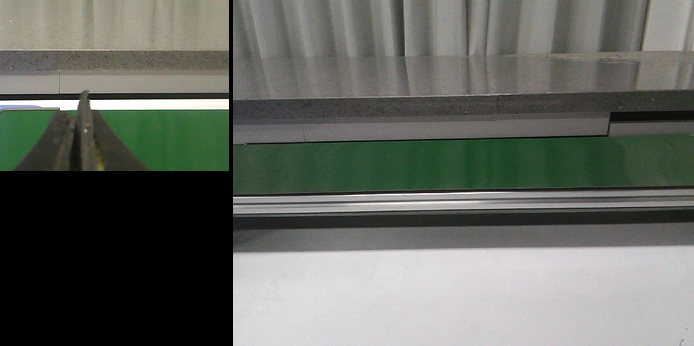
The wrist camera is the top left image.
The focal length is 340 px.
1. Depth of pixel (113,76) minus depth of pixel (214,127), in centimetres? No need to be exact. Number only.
20
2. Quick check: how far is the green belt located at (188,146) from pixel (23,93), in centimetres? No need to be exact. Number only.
34
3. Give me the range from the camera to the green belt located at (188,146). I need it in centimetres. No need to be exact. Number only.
38
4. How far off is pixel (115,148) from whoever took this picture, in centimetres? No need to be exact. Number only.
9
